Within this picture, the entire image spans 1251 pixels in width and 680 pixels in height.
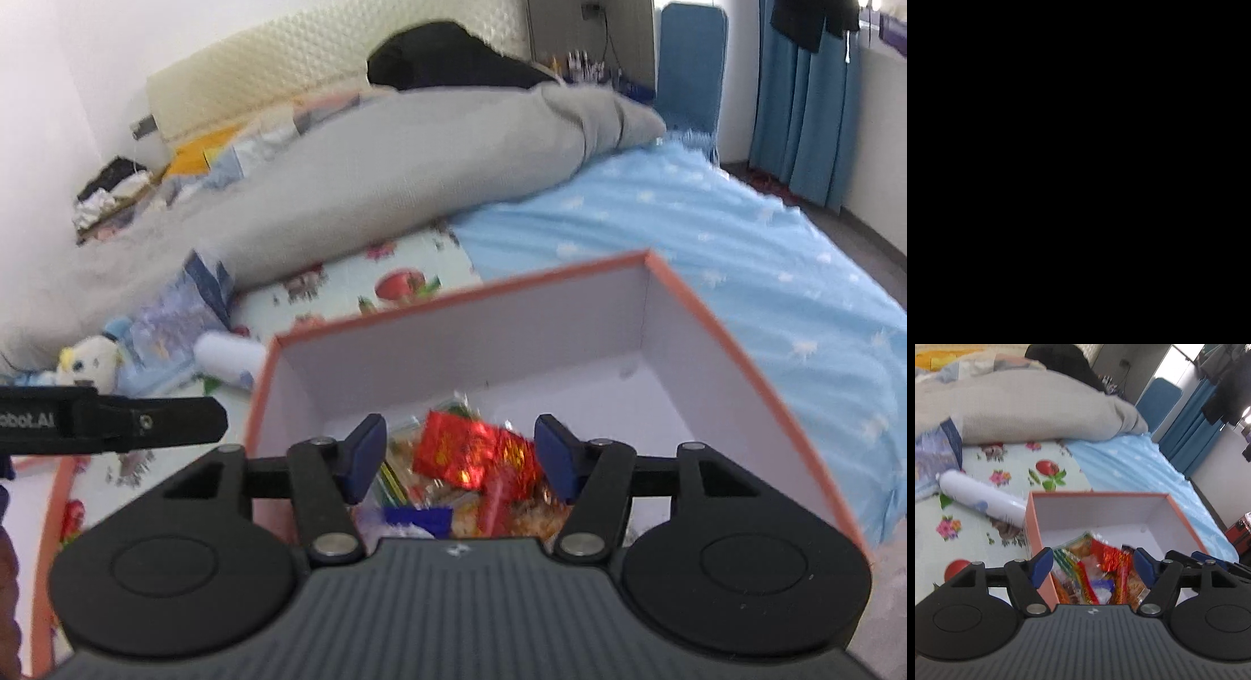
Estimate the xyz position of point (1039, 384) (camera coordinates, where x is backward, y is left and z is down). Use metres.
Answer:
(-0.623, 0.178, -0.495)

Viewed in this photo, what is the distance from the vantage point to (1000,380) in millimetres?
576

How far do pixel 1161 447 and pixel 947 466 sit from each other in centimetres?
252.1

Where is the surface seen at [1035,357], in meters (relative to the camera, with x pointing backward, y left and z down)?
(-0.841, 0.297, -0.899)

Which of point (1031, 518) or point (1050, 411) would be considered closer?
point (1031, 518)

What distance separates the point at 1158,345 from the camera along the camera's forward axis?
4.019 ft

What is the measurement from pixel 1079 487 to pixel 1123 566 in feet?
0.81

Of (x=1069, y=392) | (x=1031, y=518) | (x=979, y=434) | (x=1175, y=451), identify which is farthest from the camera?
(x=1175, y=451)

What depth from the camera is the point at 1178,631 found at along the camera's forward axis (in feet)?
0.15

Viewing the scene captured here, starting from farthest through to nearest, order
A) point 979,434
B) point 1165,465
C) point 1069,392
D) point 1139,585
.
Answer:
point 1165,465, point 1069,392, point 979,434, point 1139,585

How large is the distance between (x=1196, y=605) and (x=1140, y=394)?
2.03 meters

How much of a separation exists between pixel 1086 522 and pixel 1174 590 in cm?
35.0

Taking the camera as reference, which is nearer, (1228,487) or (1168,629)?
(1168,629)

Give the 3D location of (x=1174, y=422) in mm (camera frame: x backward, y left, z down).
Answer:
(-2061, -1149, -1132)

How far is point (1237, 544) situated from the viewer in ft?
4.09

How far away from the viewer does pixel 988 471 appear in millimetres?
436

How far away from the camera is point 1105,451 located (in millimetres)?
681

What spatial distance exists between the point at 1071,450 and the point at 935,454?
42.2 centimetres

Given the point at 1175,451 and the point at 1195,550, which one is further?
the point at 1175,451

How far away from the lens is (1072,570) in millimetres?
322

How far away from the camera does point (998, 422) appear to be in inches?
18.48

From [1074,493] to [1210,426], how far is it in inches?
86.02

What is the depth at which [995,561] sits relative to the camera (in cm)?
31.8
